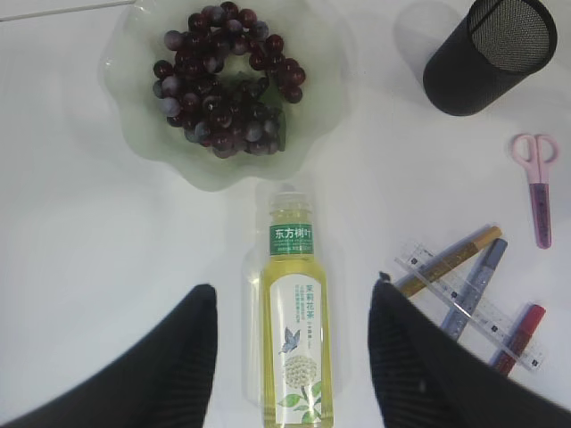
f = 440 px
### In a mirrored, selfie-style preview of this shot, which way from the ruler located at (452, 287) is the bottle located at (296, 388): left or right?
right

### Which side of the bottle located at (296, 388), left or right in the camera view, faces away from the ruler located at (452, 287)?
left

